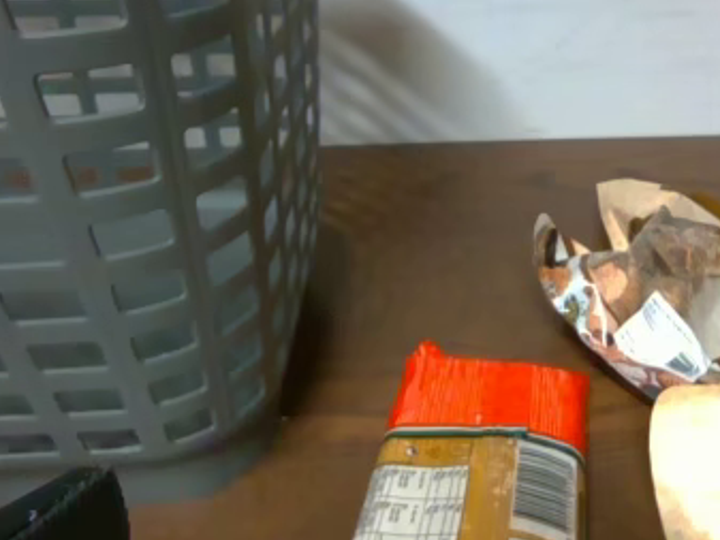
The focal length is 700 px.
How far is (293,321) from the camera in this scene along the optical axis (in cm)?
34.1

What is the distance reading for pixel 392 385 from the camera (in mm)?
362

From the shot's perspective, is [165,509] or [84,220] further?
[165,509]

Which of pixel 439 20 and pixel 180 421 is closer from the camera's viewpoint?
pixel 180 421

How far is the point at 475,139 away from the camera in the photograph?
61.2 cm

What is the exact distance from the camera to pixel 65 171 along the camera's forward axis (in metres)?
0.216

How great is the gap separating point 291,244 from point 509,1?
335 mm

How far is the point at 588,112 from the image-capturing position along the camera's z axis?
1.922ft

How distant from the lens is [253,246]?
26.3 cm

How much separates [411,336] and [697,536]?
0.188 meters

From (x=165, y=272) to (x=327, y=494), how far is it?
0.129 m

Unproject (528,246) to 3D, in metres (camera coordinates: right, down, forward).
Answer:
(0.116, -0.016, 0.462)

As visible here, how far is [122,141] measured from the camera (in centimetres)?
21.2

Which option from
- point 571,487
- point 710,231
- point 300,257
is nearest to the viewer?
point 571,487

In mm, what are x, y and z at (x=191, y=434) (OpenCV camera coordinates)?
(-65, 65, 288)

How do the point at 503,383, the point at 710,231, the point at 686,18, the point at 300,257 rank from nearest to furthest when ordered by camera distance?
1. the point at 503,383
2. the point at 300,257
3. the point at 710,231
4. the point at 686,18

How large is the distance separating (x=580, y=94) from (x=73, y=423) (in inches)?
18.47

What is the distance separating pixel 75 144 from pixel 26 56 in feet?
0.084

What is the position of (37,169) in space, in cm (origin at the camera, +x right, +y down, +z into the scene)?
(-9.0, -2.8, 21.4)

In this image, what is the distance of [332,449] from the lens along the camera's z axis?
1.084 ft

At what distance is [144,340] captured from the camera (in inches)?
10.32

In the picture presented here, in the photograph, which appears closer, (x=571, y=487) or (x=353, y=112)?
(x=571, y=487)

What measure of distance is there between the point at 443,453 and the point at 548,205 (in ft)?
0.904
